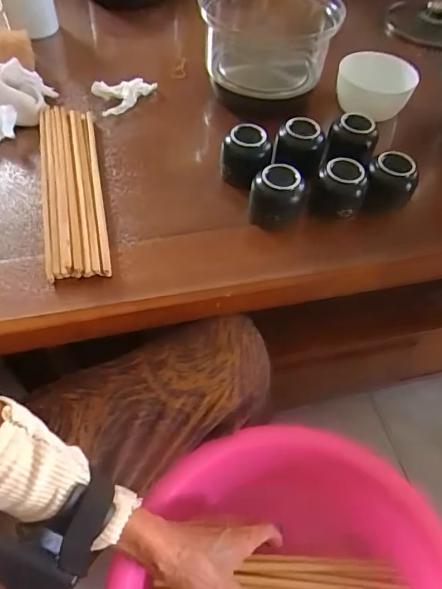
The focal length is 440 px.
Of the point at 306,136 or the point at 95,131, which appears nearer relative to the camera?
the point at 306,136

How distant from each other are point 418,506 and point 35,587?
13.35 inches

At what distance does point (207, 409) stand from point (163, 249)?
0.503 feet

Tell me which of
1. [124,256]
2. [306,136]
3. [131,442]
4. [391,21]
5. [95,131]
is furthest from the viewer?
[391,21]

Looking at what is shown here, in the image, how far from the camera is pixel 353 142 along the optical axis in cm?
47.3

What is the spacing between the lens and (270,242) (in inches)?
17.19

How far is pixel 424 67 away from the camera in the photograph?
0.689 meters

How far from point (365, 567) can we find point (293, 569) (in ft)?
0.242

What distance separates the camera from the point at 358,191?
42.5 cm

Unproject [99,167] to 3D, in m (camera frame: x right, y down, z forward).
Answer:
(-0.134, -0.141, 0.485)

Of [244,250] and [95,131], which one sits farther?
[95,131]

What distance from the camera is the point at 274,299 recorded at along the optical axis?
1.364ft

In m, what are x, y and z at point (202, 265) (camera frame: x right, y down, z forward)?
(-0.017, -0.027, 0.410)

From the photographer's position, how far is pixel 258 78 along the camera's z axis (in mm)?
569

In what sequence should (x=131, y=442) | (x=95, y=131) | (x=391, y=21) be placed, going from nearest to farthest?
1. (x=131, y=442)
2. (x=95, y=131)
3. (x=391, y=21)

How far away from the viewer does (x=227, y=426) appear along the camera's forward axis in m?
0.433

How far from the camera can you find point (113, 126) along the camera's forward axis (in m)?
0.527

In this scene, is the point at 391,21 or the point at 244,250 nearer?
the point at 244,250

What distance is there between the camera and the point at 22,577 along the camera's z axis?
0.306m

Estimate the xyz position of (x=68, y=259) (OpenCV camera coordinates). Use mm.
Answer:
(-132, -30, 380)

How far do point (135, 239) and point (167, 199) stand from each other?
0.196ft

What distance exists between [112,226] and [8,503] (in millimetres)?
252

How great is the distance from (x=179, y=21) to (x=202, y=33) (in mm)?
50
